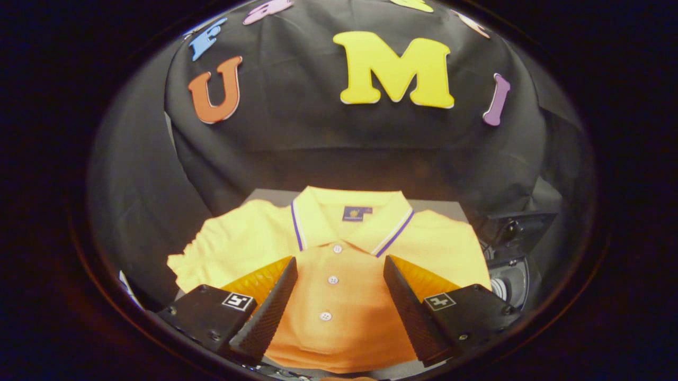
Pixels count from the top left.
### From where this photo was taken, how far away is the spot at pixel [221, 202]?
73.4 cm

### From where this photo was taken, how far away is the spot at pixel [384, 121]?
46.4 cm

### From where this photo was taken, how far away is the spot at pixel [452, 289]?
7.2 cm

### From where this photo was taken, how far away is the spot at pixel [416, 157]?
54.0 cm

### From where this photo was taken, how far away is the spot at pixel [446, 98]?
36.7 cm

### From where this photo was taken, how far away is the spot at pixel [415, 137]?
48.7 cm

